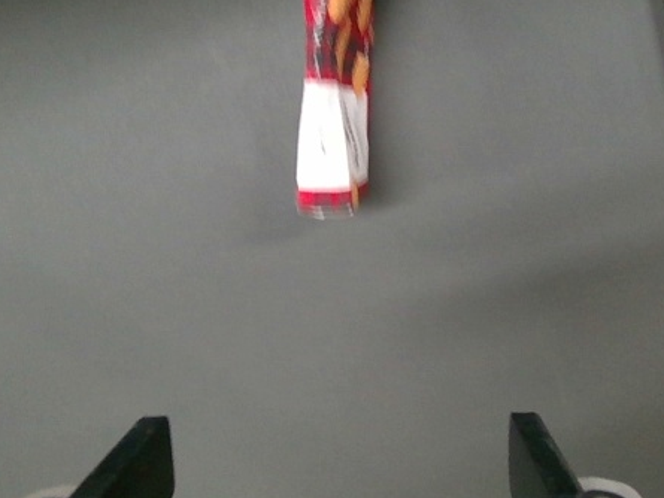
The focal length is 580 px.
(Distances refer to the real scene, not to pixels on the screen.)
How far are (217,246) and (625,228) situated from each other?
0.37 meters

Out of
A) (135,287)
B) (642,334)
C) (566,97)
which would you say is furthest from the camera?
(135,287)

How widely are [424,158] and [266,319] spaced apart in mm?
208

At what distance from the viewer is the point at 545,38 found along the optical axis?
1.529 ft

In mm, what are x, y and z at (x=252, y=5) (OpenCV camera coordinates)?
(-67, -209, 495)

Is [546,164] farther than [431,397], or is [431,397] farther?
[431,397]

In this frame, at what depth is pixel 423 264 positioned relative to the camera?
1.701 ft

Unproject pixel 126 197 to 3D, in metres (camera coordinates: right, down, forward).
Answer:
(-0.187, -0.047, 0.542)

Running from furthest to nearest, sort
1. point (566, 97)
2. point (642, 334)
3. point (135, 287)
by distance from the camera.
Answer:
point (135, 287)
point (642, 334)
point (566, 97)

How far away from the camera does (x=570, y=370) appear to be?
52.0cm

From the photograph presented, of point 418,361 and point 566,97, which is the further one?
point 418,361

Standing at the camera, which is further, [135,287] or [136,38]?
[135,287]

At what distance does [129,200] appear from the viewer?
0.54m

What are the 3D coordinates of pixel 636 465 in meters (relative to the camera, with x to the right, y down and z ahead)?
(0.289, 0.206, 0.530)

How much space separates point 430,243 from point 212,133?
217 millimetres

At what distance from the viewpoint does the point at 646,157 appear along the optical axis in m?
0.47

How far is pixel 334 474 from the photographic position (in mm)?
572

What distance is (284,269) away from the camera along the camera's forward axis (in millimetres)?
537

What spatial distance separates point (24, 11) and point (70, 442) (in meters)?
0.41

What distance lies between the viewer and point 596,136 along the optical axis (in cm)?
47.6

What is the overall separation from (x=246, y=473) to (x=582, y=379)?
337mm

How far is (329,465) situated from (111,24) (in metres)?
0.45

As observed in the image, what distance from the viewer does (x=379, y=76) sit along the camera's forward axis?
0.49 m
